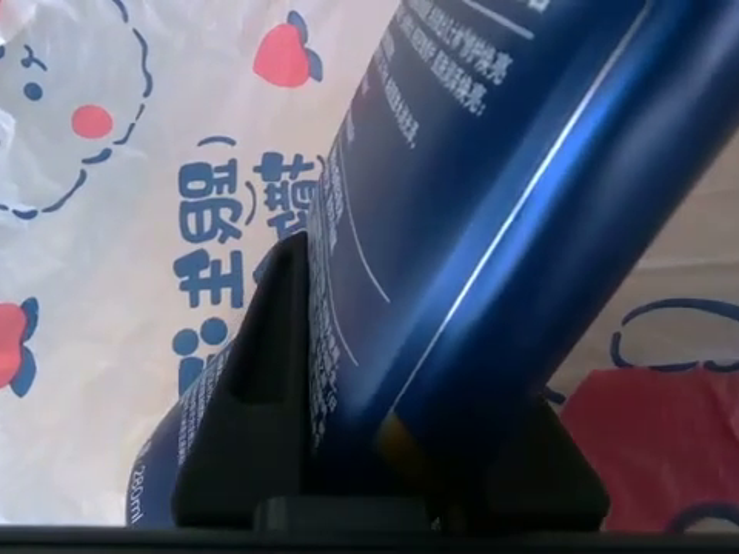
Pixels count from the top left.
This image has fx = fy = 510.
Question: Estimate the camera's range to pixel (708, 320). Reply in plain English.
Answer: 11 cm, roughly.

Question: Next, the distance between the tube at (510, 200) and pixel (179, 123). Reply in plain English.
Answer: roughly 15 cm

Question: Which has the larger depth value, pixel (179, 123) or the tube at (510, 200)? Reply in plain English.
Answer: Pixel (179, 123), it's more distant.

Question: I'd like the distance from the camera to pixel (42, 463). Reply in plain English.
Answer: Close to 13 cm.

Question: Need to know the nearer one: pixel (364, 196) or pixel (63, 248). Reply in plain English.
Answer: I'd say pixel (364, 196).

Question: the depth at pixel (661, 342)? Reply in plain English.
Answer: 11 cm, roughly.

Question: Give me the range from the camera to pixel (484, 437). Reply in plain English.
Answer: Pixel (484, 437) sits about 7 cm away.

